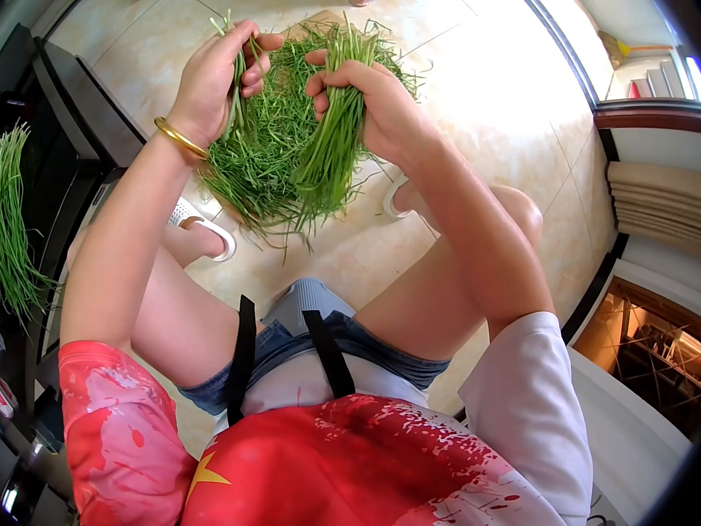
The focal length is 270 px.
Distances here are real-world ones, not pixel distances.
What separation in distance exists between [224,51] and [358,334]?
41.2 cm

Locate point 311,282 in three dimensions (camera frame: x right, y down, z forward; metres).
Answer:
(-0.104, 0.054, 0.722)

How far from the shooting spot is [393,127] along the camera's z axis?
19.9 centimetres

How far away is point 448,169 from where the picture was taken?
0.21m

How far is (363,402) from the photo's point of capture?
24.3 centimetres

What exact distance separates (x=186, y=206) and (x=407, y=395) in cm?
63.3

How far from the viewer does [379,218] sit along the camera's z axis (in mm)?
739

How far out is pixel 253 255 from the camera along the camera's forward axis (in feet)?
2.25

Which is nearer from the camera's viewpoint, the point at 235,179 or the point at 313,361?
the point at 313,361

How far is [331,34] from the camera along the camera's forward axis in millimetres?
554

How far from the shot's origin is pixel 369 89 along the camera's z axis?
181 mm

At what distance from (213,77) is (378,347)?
1.301 feet

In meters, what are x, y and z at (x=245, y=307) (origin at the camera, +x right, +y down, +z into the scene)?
(-0.171, 0.074, 0.417)

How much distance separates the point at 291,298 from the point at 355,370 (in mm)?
389

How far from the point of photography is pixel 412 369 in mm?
384

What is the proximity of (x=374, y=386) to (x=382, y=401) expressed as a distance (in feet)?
0.32

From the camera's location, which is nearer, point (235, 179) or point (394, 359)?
point (394, 359)

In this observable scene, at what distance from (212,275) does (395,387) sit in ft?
1.84

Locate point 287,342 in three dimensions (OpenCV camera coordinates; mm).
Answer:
(-104, 134, 430)

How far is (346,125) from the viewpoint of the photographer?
227 millimetres
